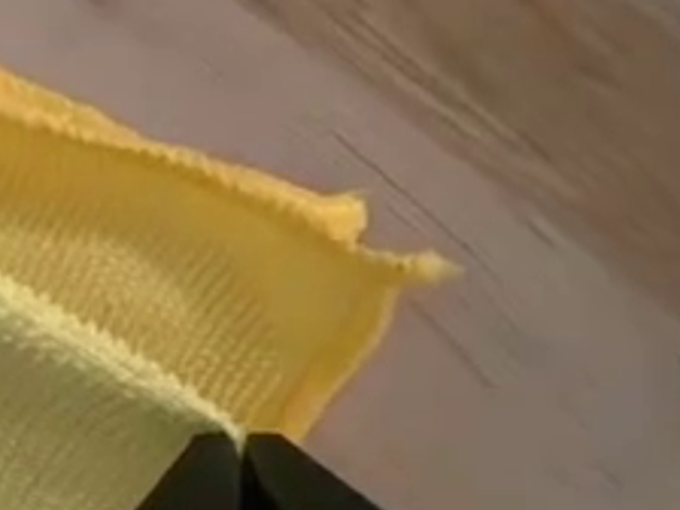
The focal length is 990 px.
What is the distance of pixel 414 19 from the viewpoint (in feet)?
0.495

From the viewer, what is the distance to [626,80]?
0.151 m

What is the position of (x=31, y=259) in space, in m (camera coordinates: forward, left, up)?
(0.139, 0.045, -0.001)

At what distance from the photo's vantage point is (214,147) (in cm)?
14.9

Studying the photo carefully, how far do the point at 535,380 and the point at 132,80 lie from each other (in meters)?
0.075

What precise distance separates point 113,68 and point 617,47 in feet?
0.240

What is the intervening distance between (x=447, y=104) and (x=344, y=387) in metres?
0.044

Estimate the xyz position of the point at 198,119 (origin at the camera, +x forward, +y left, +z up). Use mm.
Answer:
(150, 22, 20)

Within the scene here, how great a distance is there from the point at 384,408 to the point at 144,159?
0.051 metres

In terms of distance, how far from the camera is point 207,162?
5.59 inches

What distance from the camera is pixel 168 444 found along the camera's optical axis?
0.407 ft

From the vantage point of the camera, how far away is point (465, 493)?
15.0cm

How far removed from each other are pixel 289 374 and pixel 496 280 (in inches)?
1.32

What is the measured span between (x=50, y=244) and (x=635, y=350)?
0.086m

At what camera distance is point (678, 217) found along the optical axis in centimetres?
15.1

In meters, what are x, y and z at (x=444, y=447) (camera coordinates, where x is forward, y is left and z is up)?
(0.150, -0.015, -0.029)

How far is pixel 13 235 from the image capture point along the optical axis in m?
0.139

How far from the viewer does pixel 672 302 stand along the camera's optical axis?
0.151 m
